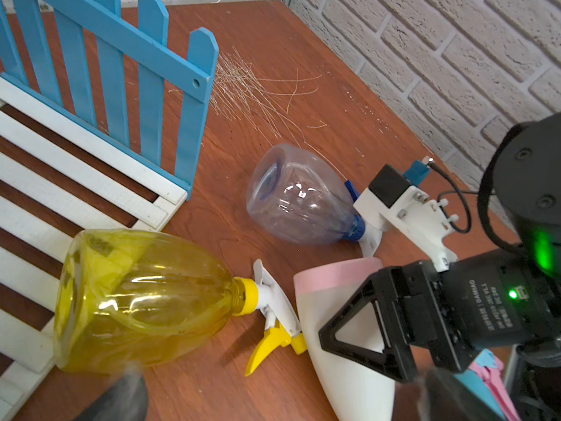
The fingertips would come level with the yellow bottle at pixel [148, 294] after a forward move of 3 inches.
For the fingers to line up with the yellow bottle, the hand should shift 3 inches left.
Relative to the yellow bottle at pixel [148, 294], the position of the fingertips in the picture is lower.
